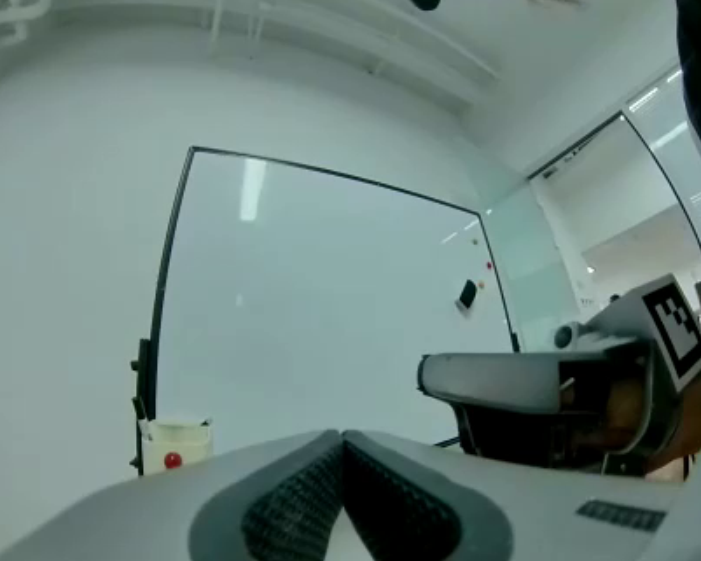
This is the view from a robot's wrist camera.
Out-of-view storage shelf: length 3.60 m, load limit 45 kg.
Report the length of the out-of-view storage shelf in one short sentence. The storage shelf is 3.60 m long.
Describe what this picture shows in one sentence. A gripper's dark fingertips are in the foreground facing a large whiteboard in a white room, with a cream-colored container at the lower left and another device bearing a black-and-white square marker at the right.
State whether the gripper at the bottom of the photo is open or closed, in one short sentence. The gripper is closed, with its fingertips touching.
Answer this for the image: the surface at <249, 360> closer to the camera than the surface at <340, 105>? yes
What's the distance to the surface at <514, 287> from the camera position, in cm? Reply in plain English. It's roughly 105.3 centimeters from the lens.
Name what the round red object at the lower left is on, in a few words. The cream-colored container
Can you tell how much farther the camera is from the surface at <362, 93> than from the surface at <208, 196>, in cm? Reply in plain English. The surface at <362, 93> sits 106.5 centimeters further back.
Given 18 centimeters, is the holder at <175, 443> nearer the camera than that? no
